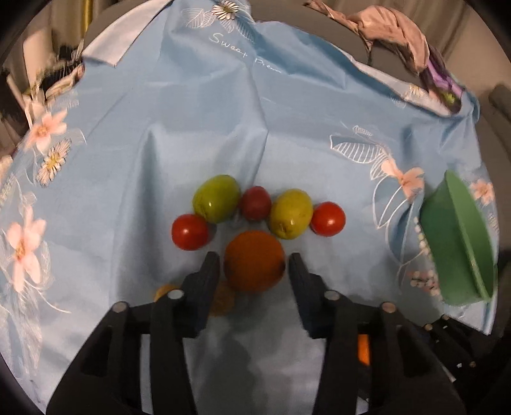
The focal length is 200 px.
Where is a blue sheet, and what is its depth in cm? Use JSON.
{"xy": [208, 110], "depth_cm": 19.6}
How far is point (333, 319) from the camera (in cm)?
6.4
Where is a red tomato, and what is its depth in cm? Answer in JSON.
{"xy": [329, 218], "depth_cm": 15.5}
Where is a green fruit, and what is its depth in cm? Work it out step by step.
Pixel: (215, 200)
Edges: (200, 186), (235, 209)
Apparent size = √((235 − 200)² + (209 − 186)²) = 42 px
Physical size ≈ 3.1 cm
Distance from the camera = focal length × physical size / apparent size = 200 × 3.1 / 42 = 14.8 cm
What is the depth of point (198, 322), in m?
0.068
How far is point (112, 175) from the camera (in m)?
0.151
